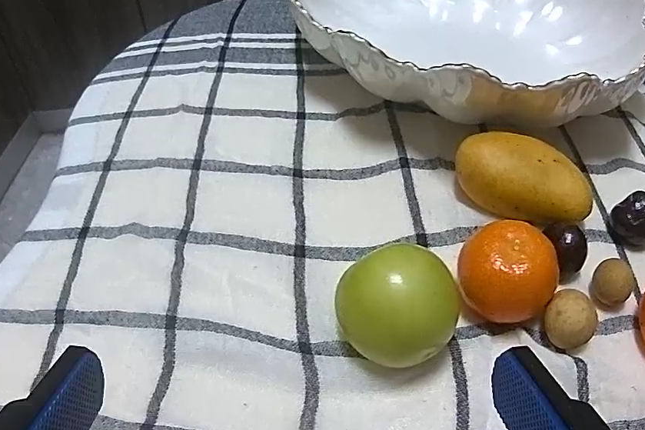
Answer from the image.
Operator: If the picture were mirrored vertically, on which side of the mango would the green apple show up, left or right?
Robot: left
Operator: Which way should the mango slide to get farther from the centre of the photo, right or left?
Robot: right
